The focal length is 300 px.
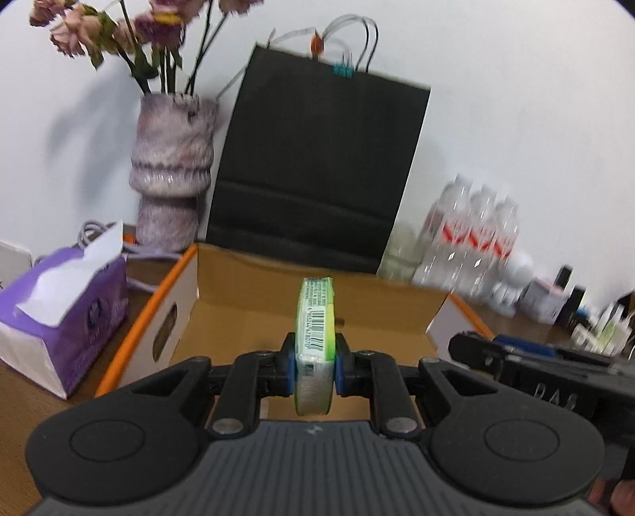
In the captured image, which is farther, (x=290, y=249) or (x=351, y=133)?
(x=290, y=249)

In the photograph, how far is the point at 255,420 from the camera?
63 millimetres

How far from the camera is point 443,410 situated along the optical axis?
6.7 centimetres

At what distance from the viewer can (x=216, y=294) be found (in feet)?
1.098

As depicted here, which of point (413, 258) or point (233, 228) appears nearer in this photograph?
point (233, 228)

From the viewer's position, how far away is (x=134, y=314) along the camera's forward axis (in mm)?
279

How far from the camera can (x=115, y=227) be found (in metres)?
0.228

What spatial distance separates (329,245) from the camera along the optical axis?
41.9cm

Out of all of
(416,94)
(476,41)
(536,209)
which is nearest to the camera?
(416,94)

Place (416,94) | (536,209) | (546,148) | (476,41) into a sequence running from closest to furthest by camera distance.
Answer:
(416,94)
(476,41)
(546,148)
(536,209)

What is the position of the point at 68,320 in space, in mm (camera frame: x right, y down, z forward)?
(-182, 40, 159)

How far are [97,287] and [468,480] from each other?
0.270 metres

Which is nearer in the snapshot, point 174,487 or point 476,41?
point 174,487

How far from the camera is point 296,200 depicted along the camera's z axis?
39.3 cm

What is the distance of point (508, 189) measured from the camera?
49.9 centimetres

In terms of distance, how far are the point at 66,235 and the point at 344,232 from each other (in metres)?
0.629

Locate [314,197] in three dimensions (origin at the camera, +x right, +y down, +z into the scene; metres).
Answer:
(-0.001, -0.093, 0.393)

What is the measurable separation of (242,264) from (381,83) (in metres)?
0.296

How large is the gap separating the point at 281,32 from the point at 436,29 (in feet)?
0.906

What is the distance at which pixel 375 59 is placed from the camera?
402 millimetres

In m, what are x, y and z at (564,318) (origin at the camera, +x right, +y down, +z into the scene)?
(0.615, 0.127, 0.531)

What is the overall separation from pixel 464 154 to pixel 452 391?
1.727 ft

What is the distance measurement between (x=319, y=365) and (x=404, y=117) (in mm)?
353
